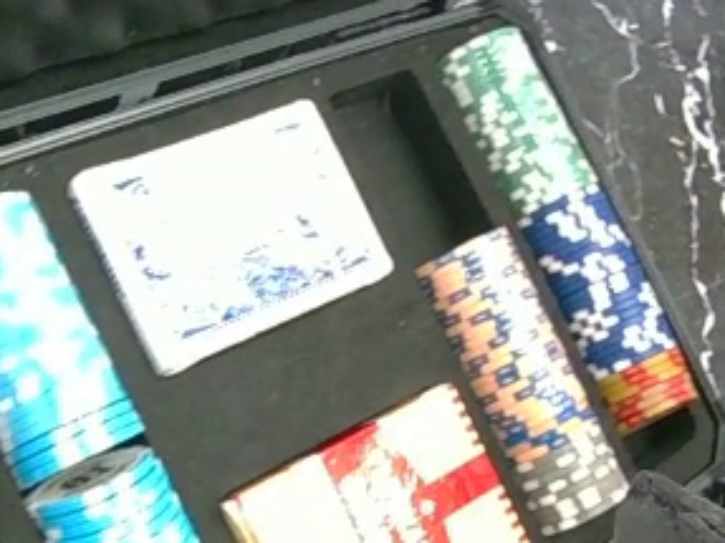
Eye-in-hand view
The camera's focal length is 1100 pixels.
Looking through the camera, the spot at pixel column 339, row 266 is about 14 inches away.
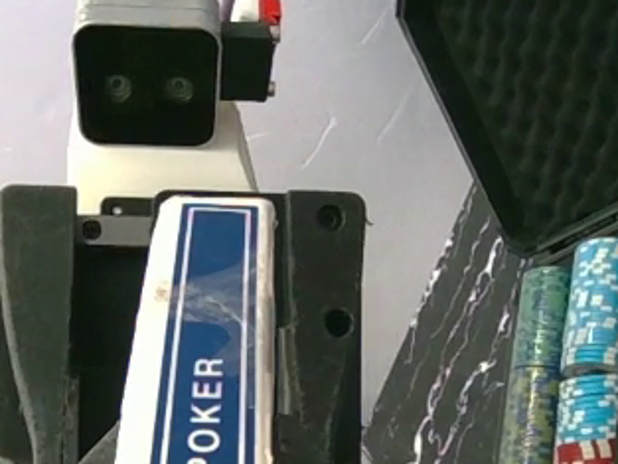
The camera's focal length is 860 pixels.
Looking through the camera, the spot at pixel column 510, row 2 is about 23 inches away.
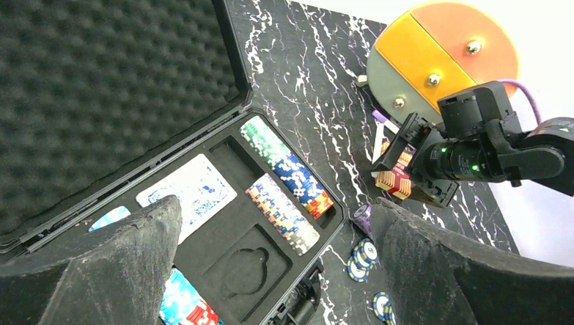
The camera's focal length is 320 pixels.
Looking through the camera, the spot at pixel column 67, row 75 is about 11 inches away.
